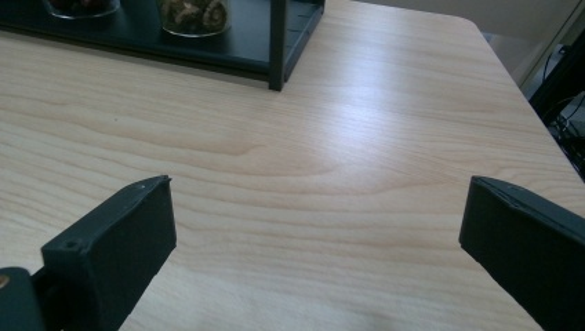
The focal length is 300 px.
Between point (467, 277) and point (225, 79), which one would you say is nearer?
point (467, 277)

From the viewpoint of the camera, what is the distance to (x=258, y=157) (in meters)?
0.17

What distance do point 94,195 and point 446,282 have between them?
170 mm

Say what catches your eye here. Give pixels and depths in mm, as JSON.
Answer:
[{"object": "black rack", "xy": [280, 42], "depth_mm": 204}]

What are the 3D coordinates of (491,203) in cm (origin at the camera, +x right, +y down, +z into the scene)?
(5.3, 1.0, 7.8)

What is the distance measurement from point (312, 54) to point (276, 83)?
0.08m

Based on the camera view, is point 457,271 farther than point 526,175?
No

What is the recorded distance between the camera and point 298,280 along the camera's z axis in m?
0.12

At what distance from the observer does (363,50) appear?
0.976 ft

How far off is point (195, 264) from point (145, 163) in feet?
0.23

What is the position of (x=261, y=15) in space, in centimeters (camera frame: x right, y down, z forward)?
(-3.2, -15.9, 31.8)

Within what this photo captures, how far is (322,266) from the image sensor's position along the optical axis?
13.0 cm

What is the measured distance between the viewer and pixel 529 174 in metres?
0.18

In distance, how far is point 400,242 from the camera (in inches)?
5.60

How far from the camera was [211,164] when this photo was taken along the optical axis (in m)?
0.17

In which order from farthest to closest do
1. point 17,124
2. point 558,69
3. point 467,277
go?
point 558,69 → point 17,124 → point 467,277

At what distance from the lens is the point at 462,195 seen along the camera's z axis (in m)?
0.17

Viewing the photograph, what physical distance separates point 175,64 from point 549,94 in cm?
138.3
